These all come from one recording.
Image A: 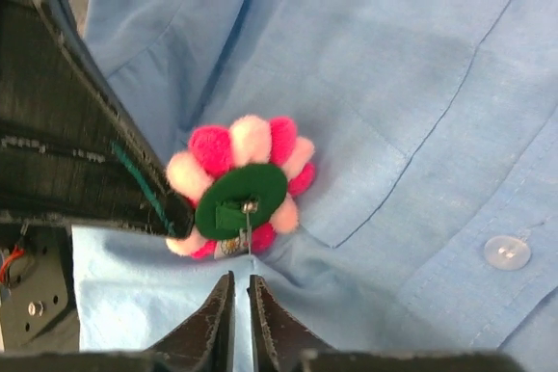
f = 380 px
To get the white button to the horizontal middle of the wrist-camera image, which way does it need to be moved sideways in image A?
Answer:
left
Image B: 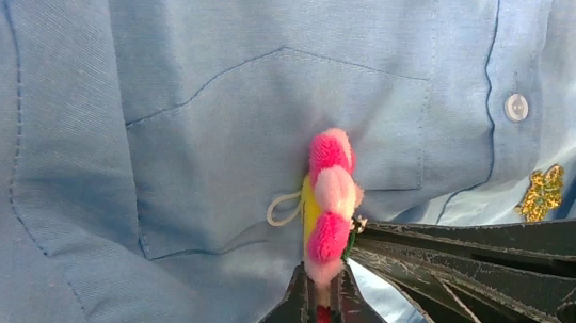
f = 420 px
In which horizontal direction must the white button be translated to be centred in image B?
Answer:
left
